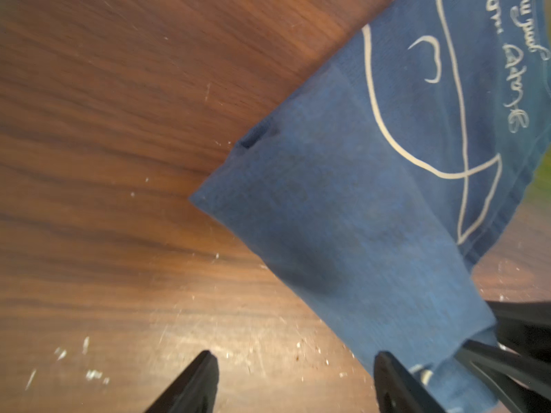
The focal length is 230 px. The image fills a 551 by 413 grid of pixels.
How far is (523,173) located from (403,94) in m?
0.21

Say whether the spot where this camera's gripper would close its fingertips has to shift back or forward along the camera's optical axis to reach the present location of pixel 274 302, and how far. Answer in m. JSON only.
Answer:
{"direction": "forward", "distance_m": 0.071}

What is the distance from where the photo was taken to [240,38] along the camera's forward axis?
14.1 cm

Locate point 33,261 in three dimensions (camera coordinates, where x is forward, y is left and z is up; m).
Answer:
(0.117, 0.114, -0.025)

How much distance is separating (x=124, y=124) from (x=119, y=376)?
12.9 centimetres

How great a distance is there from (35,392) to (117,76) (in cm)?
15.3

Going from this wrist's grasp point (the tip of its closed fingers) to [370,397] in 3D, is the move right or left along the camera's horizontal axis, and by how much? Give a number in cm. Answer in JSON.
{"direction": "right", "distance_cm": 8.4}

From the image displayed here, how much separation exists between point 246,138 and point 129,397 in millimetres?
156

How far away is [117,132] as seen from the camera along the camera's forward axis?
4.91 inches

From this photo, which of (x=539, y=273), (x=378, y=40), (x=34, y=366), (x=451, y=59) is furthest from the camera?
(x=539, y=273)

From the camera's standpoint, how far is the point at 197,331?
0.15 m

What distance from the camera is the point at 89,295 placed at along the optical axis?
0.13m

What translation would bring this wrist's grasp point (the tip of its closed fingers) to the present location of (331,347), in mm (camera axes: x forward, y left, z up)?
(93, -40, -56)

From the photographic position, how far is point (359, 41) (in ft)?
0.52

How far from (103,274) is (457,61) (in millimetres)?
296

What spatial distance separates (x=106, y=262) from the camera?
12.7 cm

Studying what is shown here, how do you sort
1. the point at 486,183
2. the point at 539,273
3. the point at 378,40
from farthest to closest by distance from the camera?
the point at 539,273
the point at 486,183
the point at 378,40

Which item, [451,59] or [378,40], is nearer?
[378,40]

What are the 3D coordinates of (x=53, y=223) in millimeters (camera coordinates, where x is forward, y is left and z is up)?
(119, 106, -8)

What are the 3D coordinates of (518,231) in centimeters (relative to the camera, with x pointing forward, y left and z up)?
(26.9, -30.7, -2.9)

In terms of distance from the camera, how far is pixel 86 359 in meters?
0.13

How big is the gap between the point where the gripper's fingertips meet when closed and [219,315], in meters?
0.07

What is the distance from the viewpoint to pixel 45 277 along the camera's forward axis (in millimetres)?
119

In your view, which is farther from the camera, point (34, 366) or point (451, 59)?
point (451, 59)

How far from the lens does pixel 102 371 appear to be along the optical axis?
130mm

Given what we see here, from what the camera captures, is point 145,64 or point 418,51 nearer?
point 145,64

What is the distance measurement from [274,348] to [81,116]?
6.79 inches
